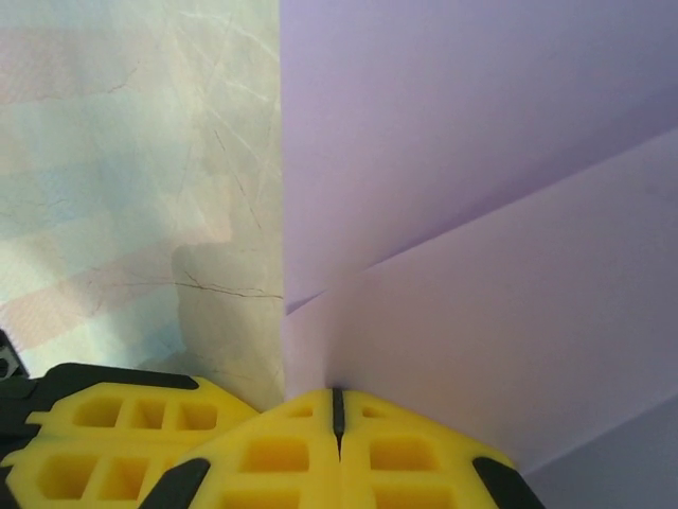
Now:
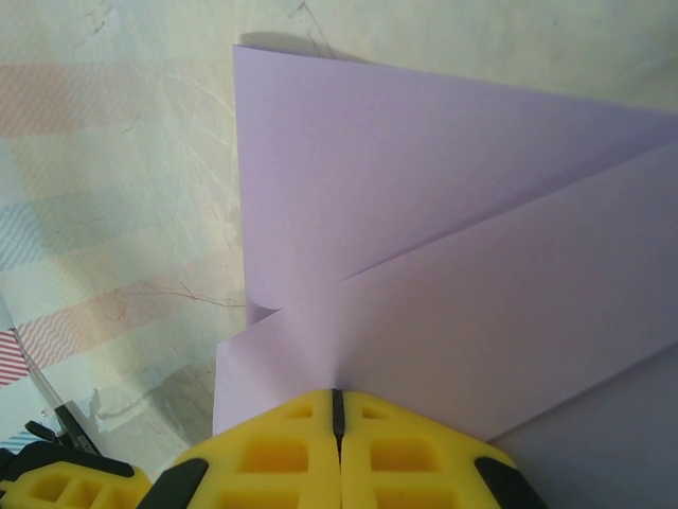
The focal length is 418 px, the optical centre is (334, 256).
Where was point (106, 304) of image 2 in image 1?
[75, 297]
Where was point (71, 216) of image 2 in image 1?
[29, 196]
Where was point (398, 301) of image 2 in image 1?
[501, 285]
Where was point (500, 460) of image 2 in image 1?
on the gripper
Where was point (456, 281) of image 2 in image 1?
[589, 259]
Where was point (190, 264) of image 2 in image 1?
[198, 248]
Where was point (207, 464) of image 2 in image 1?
on the gripper
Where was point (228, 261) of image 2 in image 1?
[255, 243]
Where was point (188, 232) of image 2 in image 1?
[198, 211]
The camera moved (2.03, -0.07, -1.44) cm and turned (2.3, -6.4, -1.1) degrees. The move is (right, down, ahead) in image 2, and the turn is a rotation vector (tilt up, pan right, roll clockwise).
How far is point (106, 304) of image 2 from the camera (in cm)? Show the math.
Same point in image 1: (75, 297)
Lens distortion: small
With the camera's turn undone = (75, 297) rotated by (-2.3, 6.4, 1.1) degrees = (134, 307)
Parallax in x = 134 - 106 = 28 px
Pixels from centre = 134 - 334 = -200 px
Depth = (focal length · move right - pixels from centre · move ahead) / parallax = (418 · 2.03 - (-200) · (-1.44)) / 28 = (848.54 - 288) / 28 = 560.54 / 28 = 20.0 cm
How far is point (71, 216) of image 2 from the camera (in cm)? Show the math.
Same point in image 1: (29, 196)
Lens distortion: small
With the camera's turn undone = (29, 196) rotated by (-2.3, 6.4, 1.1) degrees = (98, 212)
Parallax in x = 98 - 71 = 27 px
Pixels from centre = 98 - 334 = -236 px
Depth = (focal length · move right - pixels from centre · move ahead) / parallax = (418 · 2.03 - (-236) · (-1.44)) / 27 = (848.54 - 339.84) / 27 = 508.7 / 27 = 18.8 cm
